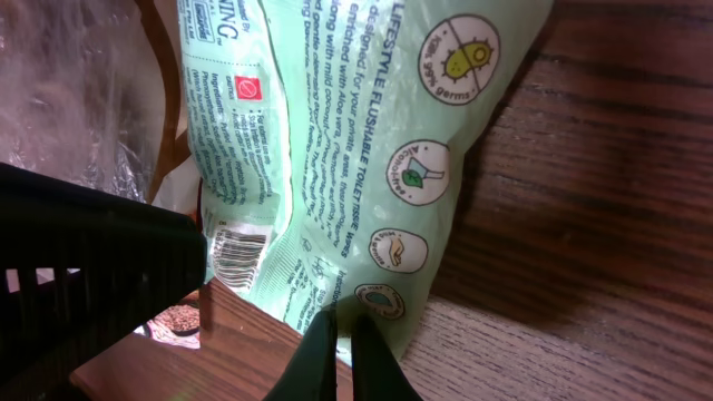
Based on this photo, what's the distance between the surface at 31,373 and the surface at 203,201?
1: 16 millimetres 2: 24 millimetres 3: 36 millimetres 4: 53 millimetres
4
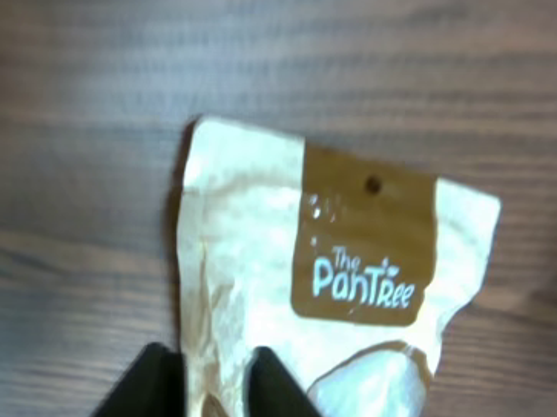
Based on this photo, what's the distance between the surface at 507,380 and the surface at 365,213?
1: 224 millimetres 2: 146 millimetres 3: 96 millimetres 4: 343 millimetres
2
